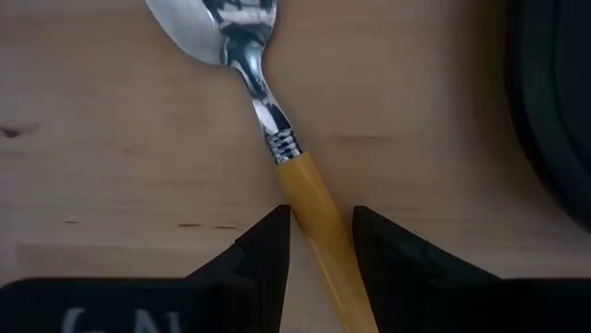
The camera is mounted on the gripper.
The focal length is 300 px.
How much should the hand move up or down, in its own frame, to line up with the spoon @ 249,55 (cm)?
5.7 up
Give the lateral move that would center the gripper on the spoon @ 249,55. In cm, please.
2.7 to the left
How far must the end effector move forward until its tips are level with the spoon @ 249,55 (cm)? Number only.
1.7
